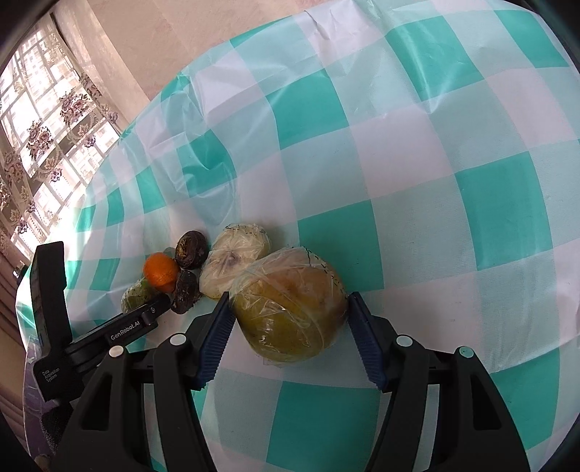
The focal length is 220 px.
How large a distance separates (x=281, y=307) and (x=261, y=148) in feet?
0.44

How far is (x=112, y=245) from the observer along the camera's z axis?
0.27 metres

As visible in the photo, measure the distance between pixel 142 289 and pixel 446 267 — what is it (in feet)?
0.86

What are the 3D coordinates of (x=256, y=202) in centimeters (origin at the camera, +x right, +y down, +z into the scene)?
(-3.0, -3.2, 18.8)

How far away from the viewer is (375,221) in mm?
131

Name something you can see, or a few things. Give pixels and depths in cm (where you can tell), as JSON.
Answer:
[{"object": "window", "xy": [36, 127]}, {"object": "yellow-brown wrapped fruit", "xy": [290, 309], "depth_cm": 9.4}, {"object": "wrapped cut half fruit", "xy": [236, 257], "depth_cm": 15.7}]

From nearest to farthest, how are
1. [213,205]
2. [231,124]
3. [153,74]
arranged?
1. [231,124]
2. [213,205]
3. [153,74]

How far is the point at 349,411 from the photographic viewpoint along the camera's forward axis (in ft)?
0.28

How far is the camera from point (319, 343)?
0.10m

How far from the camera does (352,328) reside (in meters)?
0.10

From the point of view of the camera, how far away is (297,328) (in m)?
0.09

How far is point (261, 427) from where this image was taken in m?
0.10

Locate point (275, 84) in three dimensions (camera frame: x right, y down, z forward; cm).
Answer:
(-1.3, -12.6, 14.8)

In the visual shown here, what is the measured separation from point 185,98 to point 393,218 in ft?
0.68

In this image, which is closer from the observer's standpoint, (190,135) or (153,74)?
(190,135)

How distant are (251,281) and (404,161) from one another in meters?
0.11

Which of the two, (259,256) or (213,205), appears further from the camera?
(213,205)

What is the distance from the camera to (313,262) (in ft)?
0.36
